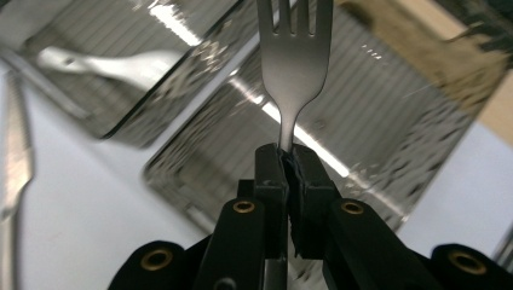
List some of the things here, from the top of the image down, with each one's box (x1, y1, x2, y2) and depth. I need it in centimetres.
1. clear plastic tray: [0, 0, 255, 146]; 23.6 cm
2. clear plastic tray: [144, 0, 508, 289]; 26.1 cm
3. white plastic spoon: [38, 46, 181, 91]; 23.8 cm

